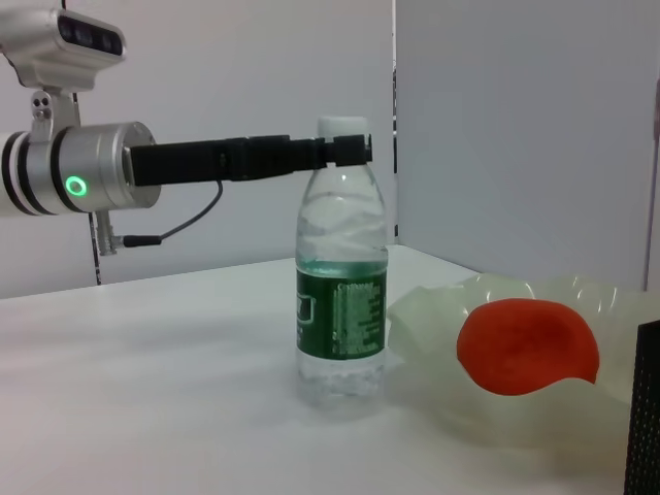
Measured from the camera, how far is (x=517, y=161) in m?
0.67

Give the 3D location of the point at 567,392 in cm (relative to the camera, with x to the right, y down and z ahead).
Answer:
(11.6, 7.2, 31.7)

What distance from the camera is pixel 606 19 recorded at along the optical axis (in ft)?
1.78

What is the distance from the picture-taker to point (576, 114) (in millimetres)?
586

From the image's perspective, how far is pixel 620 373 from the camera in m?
0.45

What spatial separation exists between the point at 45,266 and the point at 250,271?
0.24m

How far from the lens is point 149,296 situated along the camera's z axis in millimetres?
696

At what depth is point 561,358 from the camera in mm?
388

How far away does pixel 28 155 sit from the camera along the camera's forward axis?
1.290 ft

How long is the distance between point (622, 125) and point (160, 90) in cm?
50.5

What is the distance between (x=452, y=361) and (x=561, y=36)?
1.181 ft

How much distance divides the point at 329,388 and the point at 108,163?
0.20 m

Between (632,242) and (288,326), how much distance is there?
1.042 ft

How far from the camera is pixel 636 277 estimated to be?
0.56 m

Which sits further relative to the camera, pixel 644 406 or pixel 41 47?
pixel 41 47

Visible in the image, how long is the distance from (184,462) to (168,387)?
11.0 centimetres

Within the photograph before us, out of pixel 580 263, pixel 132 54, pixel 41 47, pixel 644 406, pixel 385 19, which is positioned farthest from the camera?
pixel 385 19

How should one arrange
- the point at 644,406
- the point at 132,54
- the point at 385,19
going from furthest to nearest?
the point at 385,19 → the point at 132,54 → the point at 644,406

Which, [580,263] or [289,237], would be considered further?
[289,237]

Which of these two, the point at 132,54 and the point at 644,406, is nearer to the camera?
the point at 644,406

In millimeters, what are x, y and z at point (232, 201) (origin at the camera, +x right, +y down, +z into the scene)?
(-135, -61, 811)

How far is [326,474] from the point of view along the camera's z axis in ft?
1.16

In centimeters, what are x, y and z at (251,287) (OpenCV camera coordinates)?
(-9.9, 4.5, 72.1)
